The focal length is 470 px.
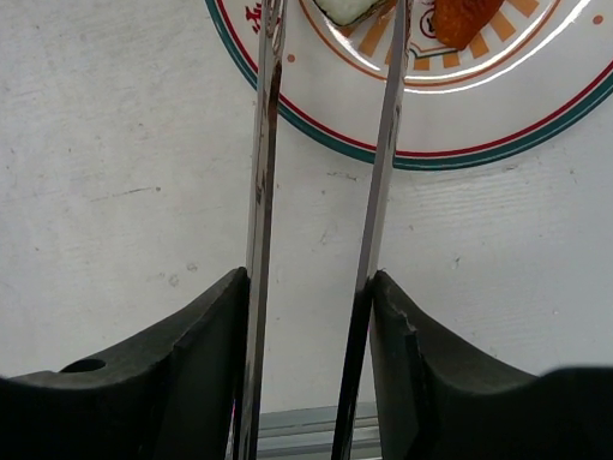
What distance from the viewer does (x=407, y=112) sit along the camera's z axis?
217 millimetres

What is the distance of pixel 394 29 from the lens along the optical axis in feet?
0.661

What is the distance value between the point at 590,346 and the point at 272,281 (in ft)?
0.597

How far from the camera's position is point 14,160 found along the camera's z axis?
0.270 m

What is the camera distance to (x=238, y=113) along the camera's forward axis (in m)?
0.241

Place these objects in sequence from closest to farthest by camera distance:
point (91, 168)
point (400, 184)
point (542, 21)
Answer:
point (542, 21), point (400, 184), point (91, 168)

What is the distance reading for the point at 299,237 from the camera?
0.259 meters

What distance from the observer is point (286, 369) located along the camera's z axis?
290mm

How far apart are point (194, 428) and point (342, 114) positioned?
162 millimetres

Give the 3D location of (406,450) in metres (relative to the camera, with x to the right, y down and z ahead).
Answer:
(0.015, 0.034, 0.072)

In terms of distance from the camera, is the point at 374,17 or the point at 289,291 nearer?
the point at 374,17

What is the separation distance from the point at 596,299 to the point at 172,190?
0.238 metres

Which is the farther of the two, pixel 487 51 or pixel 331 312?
pixel 331 312

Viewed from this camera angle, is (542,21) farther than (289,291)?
No

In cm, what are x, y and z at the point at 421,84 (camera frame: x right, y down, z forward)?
(5.4, -6.8, 21.5)

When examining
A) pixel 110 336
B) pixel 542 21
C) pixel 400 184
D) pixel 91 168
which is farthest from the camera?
pixel 110 336

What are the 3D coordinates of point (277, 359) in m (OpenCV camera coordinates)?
(-0.017, 0.079, 0.288)

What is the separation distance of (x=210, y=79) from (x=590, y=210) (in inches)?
7.98

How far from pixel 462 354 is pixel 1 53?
0.905 feet

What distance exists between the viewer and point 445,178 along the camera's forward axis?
0.773 ft

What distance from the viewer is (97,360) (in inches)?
3.12

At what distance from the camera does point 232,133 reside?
245 millimetres

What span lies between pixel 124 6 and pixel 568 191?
23.8cm
